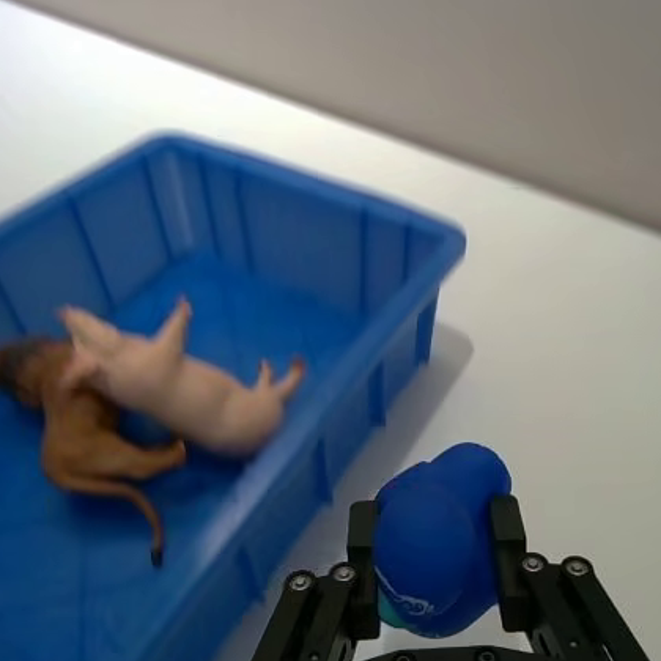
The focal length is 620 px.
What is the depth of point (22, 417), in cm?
27.0
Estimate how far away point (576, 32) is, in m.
0.377
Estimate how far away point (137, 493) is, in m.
0.234
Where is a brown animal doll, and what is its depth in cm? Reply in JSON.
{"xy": [88, 458], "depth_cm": 23.1}
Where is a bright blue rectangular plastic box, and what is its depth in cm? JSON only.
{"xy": [52, 635], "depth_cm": 21.4}
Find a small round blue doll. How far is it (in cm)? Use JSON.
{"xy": [435, 564], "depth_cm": 15.0}
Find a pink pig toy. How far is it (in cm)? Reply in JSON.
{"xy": [140, 372], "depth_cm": 23.2}
